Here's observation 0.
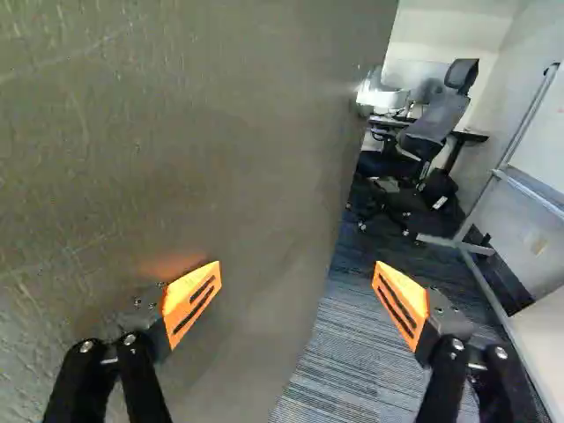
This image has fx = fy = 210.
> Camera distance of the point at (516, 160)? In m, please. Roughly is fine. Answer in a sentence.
The estimated depth of the point at (516, 160) from the camera is 1.2m.
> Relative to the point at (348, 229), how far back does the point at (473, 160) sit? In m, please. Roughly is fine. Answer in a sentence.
Measured from the camera, the point at (473, 160) sits behind the point at (348, 229) by 0.3m.
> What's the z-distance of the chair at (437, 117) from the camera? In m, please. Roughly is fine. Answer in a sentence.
The picture puts the chair at (437, 117) at a depth of 1.5m.
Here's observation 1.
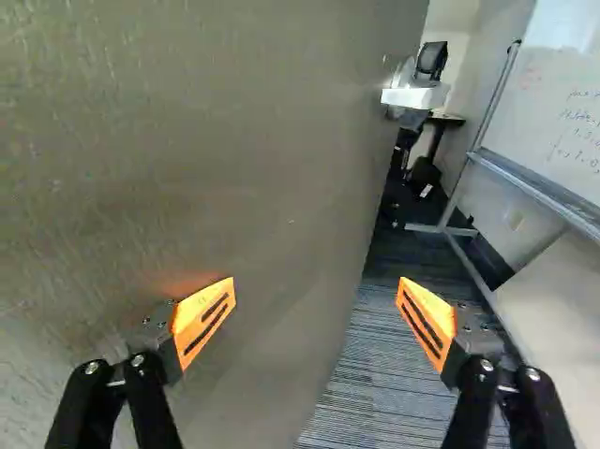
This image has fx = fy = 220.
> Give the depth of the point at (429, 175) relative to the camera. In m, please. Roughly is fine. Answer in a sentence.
The distance between the lens and the point at (429, 175) is 2.3m.
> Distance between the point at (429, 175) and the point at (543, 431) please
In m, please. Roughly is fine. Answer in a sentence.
The point at (543, 431) lies at a distance from the point at (429, 175) of about 2.6m.
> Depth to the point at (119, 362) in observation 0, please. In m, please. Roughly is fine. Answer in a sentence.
Along the camera's viewing axis, the point at (119, 362) in observation 0 is 0.1m out.
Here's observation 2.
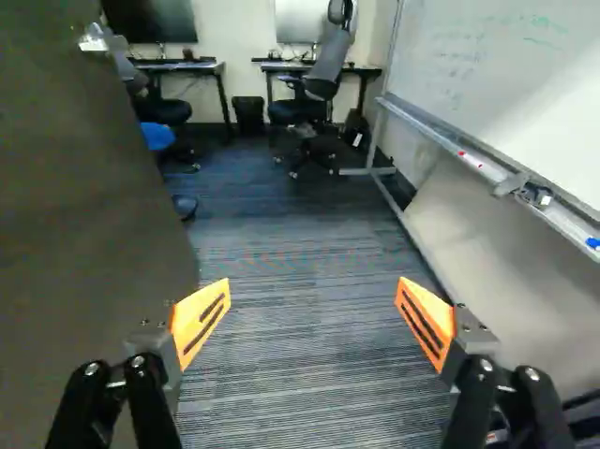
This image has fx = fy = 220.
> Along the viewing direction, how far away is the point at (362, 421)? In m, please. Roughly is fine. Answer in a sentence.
The distance from the camera to the point at (362, 421) is 0.8m.
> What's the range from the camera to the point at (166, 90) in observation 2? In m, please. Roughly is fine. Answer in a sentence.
The point at (166, 90) in observation 2 has a depth from the camera of 2.7m.
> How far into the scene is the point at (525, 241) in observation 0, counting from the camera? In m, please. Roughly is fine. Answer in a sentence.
The point at (525, 241) in observation 0 sits 1.3m from the camera.
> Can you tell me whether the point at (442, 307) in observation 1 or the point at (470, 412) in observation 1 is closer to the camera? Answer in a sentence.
Out of the point at (442, 307) in observation 1 and the point at (470, 412) in observation 1, closest to the camera is the point at (470, 412) in observation 1.
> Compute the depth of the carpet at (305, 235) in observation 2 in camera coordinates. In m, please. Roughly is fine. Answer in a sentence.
The carpet at (305, 235) in observation 2 appears at a camera distance of 1.5m.
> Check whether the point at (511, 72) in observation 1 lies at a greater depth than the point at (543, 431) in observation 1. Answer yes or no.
yes
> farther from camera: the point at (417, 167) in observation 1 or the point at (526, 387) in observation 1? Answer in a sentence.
Out of the point at (417, 167) in observation 1 and the point at (526, 387) in observation 1, the one further from the camera is the point at (417, 167) in observation 1.
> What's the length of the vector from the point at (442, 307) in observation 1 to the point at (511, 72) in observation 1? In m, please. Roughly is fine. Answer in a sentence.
The point at (511, 72) in observation 1 lies at a distance from the point at (442, 307) in observation 1 of about 1.7m.
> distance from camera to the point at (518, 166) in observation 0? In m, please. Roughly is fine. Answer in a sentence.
The camera sees the point at (518, 166) in observation 0 at a depth of 1.1m.
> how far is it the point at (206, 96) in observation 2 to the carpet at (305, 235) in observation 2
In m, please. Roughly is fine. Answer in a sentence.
distance from the point at (206, 96) in observation 2 to the carpet at (305, 235) in observation 2 is roughly 2.5m
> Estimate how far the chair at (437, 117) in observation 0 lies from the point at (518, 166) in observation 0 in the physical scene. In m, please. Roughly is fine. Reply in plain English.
Straight-line distance, the point at (518, 166) in observation 0 to the chair at (437, 117) in observation 0: 0.6m.
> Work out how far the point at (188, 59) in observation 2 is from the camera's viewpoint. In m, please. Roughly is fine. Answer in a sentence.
The point at (188, 59) in observation 2 sits 2.4m from the camera.
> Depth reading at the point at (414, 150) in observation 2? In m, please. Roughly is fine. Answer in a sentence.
The point at (414, 150) in observation 2 is at a depth of 1.8m.
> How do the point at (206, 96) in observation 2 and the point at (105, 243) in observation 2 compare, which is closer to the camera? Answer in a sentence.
Checking the point at (206, 96) in observation 2 against the point at (105, 243) in observation 2, the one with less depth is the point at (105, 243) in observation 2.
